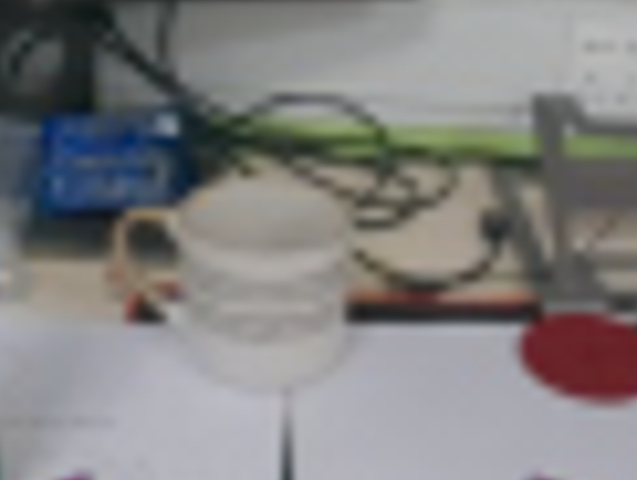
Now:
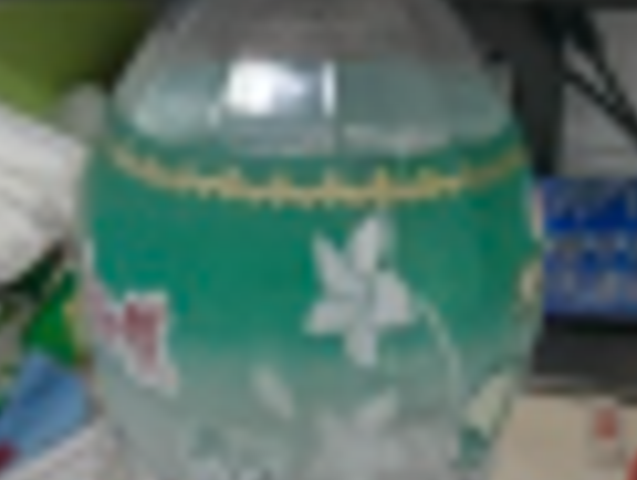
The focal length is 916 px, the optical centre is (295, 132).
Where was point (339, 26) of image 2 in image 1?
out of view
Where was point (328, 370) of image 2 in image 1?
out of view
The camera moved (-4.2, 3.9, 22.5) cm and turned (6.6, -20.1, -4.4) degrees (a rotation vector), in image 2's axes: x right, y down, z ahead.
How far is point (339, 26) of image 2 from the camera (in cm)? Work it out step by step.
Same point in image 1: out of view, so can't triangulate
Depth by eye ≈ 9.2 cm
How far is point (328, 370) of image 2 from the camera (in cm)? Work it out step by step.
Same point in image 1: out of view, so can't triangulate
Depth by eye ≈ 8.7 cm
